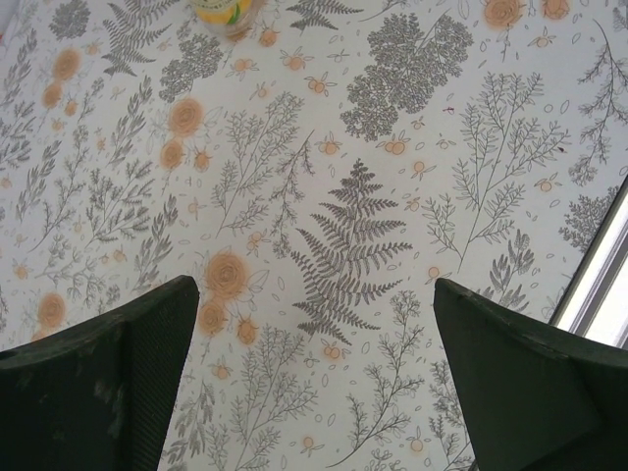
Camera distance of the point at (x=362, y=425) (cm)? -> About 31.3 centimetres.
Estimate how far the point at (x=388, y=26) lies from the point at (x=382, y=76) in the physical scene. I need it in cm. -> About 4.8 centimetres.
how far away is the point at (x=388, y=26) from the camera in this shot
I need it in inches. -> About 13.6 inches.
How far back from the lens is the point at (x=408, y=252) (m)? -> About 0.318 metres.
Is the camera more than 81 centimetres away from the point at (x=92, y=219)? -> No.
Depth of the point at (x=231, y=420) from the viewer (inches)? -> About 13.7 inches.
